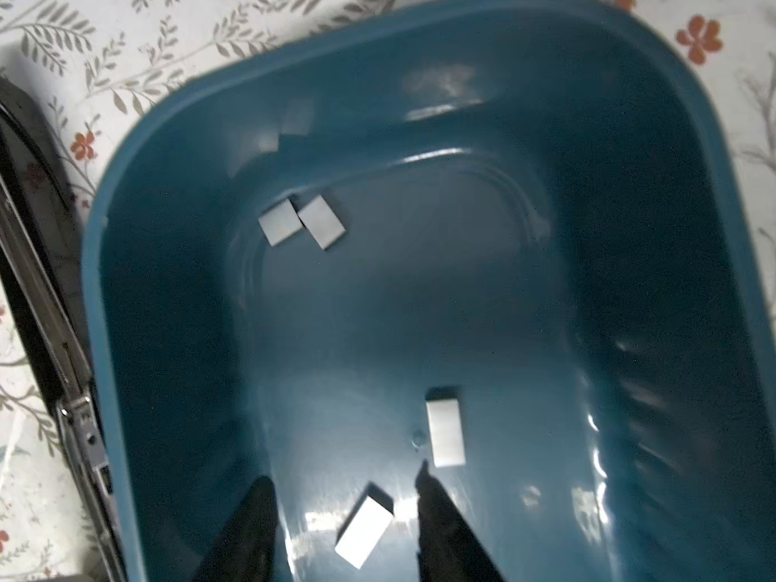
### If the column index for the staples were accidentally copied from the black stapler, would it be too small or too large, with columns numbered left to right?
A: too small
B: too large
A

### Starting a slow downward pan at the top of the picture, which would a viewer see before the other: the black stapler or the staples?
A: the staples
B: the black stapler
B

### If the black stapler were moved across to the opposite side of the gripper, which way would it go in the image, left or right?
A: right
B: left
A

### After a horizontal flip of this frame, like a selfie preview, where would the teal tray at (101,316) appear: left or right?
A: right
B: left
A

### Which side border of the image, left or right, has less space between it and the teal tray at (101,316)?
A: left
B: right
A

